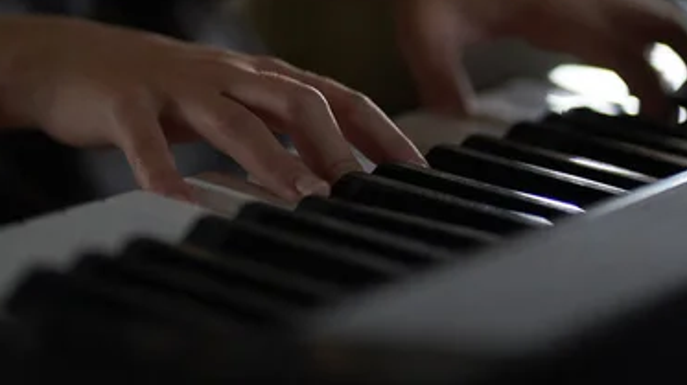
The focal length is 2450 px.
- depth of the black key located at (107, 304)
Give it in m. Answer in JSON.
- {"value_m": 0.804}
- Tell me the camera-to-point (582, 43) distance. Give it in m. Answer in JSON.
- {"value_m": 1.200}
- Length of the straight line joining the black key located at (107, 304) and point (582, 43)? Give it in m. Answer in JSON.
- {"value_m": 0.448}
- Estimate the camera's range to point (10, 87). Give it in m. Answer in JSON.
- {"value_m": 1.013}
